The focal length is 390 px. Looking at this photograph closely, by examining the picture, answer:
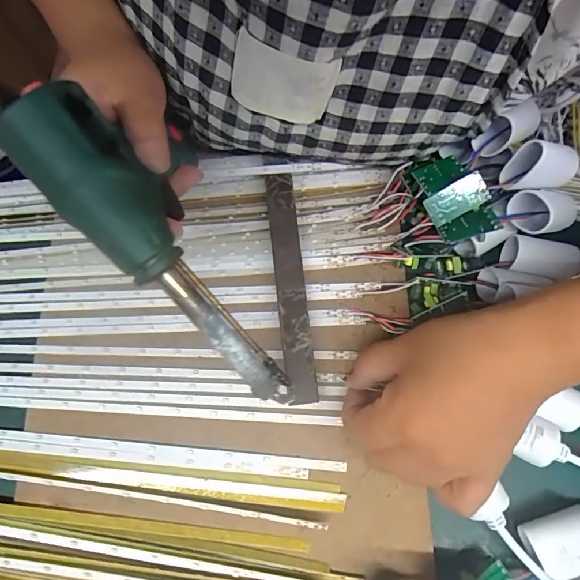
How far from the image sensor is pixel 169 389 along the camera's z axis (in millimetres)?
269

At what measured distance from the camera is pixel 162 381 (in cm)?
27.0

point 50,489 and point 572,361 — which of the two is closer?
point 572,361

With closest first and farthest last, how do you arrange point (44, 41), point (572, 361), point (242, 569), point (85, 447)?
point (572, 361)
point (242, 569)
point (85, 447)
point (44, 41)

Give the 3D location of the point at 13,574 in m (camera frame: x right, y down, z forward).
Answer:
(-0.167, 0.172, 0.237)

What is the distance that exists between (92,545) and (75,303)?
0.157 m

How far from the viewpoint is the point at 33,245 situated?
288 mm

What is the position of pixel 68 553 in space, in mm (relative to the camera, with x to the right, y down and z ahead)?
(-134, 160, 238)

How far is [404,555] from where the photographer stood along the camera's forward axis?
0.242 m

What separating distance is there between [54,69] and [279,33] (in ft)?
3.714

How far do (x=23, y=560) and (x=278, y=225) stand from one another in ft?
0.859

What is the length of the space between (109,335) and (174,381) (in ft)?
0.189

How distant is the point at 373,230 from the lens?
289 mm

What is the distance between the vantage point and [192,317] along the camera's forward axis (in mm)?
190

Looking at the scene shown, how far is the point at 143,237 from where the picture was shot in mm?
172

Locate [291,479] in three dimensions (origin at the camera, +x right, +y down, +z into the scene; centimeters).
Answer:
(0.1, 12.2, 25.3)

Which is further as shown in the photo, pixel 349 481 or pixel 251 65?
pixel 349 481

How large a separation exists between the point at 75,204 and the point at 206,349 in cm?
13.8

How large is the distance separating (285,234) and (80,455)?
0.200 m

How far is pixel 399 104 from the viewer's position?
8.56 inches

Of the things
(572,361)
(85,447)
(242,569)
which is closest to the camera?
(572,361)

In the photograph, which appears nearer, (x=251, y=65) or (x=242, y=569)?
(x=251, y=65)

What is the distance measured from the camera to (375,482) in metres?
0.252
